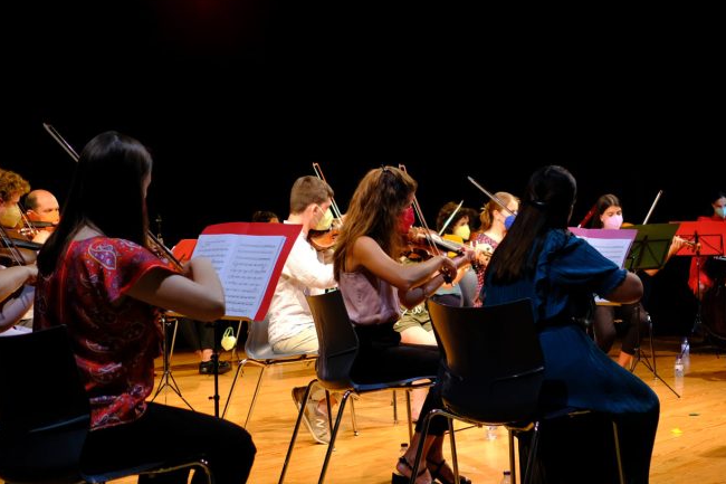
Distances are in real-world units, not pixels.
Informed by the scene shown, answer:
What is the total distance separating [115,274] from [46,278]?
0.22m

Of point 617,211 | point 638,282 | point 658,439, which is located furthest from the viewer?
point 617,211

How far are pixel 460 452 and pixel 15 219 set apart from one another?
8.59 feet

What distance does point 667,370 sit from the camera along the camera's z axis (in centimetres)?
696

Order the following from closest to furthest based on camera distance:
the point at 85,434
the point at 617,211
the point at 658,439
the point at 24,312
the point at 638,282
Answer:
the point at 85,434, the point at 638,282, the point at 24,312, the point at 658,439, the point at 617,211

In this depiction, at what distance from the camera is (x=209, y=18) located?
8146 millimetres

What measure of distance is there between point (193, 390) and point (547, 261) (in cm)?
411

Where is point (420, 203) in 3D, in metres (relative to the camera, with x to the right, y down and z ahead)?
(0.57, -0.38, 9.80)

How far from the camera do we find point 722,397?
18.6ft

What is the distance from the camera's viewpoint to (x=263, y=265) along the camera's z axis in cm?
317

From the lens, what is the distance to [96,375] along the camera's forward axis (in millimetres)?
2311

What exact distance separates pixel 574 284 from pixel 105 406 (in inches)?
55.7

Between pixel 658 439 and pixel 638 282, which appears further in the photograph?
pixel 658 439

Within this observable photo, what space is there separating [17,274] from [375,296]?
51.9 inches

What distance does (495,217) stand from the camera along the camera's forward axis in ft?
19.3

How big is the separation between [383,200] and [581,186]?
6.71 metres

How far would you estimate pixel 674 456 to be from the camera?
13.6 ft

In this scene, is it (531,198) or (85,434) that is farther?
(531,198)

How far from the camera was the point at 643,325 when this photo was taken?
6.40m

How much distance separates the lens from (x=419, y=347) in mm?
3673

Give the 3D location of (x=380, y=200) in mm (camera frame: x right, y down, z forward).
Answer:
(65, -151, 3623)

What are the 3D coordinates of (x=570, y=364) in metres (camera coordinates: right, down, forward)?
(0.63, 0.37, 2.96)

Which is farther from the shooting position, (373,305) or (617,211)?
(617,211)
